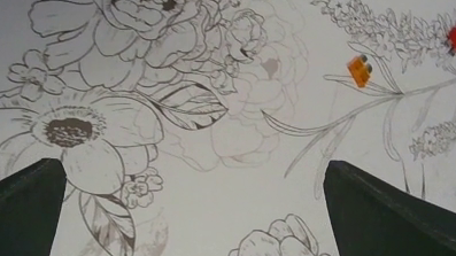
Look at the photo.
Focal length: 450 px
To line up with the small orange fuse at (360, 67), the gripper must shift right.
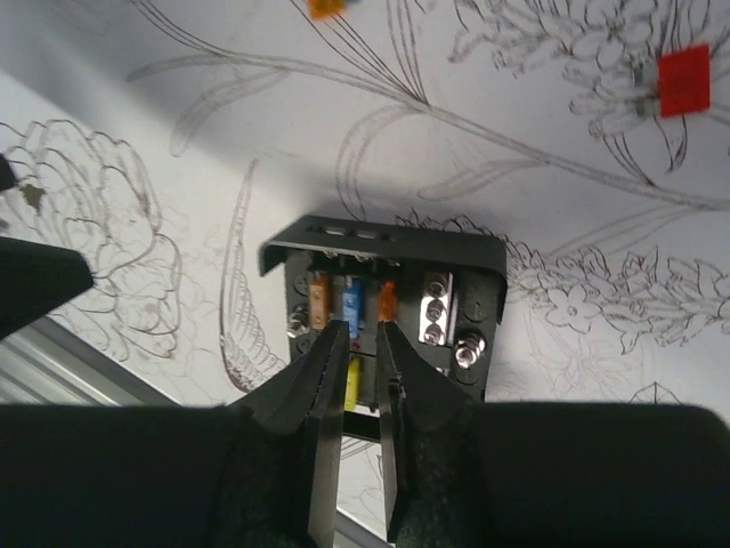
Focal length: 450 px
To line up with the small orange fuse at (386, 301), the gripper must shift right.
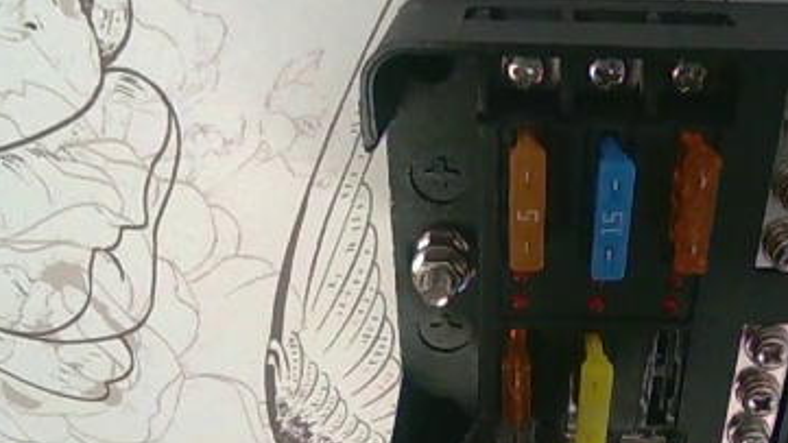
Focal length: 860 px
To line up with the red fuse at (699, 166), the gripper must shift right.
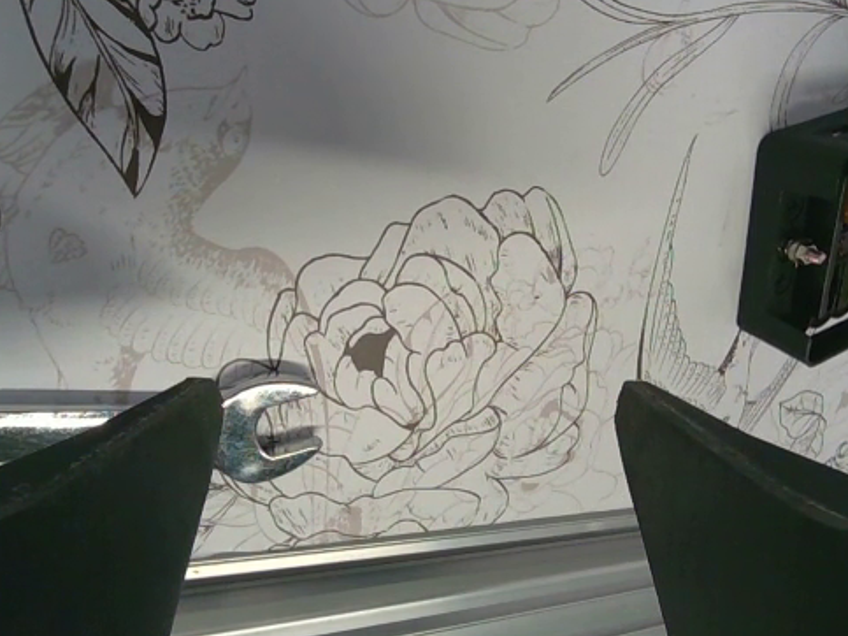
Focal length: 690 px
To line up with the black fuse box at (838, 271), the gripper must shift right.
